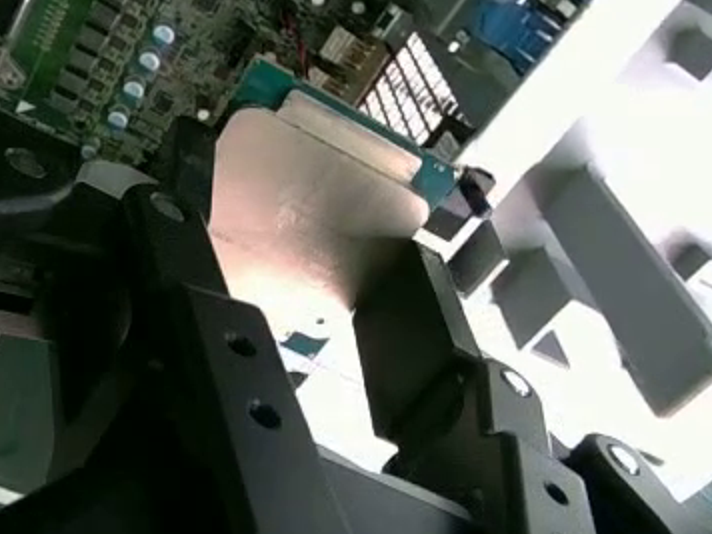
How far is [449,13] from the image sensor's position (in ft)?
0.68

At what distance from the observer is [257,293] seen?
0.509 feet

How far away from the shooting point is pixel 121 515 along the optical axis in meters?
0.07

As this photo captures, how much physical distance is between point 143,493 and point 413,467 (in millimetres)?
58

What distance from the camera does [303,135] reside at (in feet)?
0.46

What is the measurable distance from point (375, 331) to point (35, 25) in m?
0.22

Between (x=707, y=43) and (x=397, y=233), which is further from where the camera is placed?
(x=707, y=43)

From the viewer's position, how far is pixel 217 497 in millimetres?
68

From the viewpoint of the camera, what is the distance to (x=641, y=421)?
50.3 centimetres

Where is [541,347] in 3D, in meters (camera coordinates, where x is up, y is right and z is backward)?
(-0.039, 0.089, -0.405)

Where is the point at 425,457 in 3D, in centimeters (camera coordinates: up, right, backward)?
(-2.8, 1.0, -11.9)

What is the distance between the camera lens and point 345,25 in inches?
12.17

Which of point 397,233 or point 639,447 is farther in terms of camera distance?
point 639,447

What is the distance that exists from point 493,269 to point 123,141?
0.17 meters

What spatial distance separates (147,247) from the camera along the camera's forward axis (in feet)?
0.32

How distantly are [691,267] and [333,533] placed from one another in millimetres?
389

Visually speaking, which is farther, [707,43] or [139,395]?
[707,43]

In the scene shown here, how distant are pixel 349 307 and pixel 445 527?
2.97 inches

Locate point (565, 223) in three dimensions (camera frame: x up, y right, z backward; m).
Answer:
(0.020, 0.095, -0.384)

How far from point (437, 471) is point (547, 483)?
0.02 meters

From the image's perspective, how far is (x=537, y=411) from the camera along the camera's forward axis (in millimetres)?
120

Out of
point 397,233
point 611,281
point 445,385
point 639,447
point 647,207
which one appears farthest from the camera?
point 639,447

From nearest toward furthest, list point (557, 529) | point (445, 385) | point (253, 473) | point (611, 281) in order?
1. point (253, 473)
2. point (557, 529)
3. point (445, 385)
4. point (611, 281)
